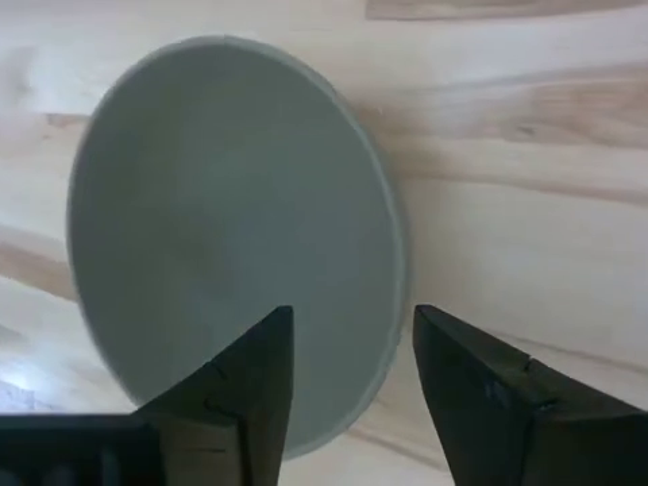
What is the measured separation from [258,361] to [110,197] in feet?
0.462

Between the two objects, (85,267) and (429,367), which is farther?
(85,267)

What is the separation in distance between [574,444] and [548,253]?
0.447 ft

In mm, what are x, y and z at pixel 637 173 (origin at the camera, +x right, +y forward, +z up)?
(112, 158, 25)

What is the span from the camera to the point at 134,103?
16.1 centimetres

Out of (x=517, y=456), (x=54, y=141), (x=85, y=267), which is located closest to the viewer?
(x=517, y=456)

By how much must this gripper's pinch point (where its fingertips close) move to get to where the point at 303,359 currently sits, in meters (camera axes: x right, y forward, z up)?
(-0.016, 0.065, -0.028)

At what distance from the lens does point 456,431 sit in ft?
0.270

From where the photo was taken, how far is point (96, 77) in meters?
0.270

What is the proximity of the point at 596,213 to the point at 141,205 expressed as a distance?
18.3cm

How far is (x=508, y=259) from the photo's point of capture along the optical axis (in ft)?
0.591

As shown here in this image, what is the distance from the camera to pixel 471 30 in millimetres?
175

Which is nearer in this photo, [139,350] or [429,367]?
[429,367]

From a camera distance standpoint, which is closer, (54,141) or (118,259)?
(118,259)

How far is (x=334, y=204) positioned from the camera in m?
0.181

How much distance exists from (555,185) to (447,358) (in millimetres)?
115

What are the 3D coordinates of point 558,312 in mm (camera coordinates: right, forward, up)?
(92, 175, -28)

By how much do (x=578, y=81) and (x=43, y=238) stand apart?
1.122ft

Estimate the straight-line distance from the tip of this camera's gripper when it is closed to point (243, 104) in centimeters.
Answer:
10.1

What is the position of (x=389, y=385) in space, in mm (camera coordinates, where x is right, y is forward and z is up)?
(31, 210, -68)

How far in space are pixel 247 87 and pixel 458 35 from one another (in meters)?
0.088

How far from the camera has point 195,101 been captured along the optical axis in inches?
6.54

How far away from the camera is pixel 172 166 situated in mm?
184

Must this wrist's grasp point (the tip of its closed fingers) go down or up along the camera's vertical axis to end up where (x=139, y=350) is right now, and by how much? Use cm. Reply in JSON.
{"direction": "down", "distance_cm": 2.9}

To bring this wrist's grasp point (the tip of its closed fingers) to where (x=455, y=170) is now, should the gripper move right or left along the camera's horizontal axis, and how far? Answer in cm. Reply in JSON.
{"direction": "right", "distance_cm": 4.8}

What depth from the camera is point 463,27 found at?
0.577 feet

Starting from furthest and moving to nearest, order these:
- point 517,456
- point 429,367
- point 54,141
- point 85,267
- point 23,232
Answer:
point 23,232
point 54,141
point 85,267
point 429,367
point 517,456
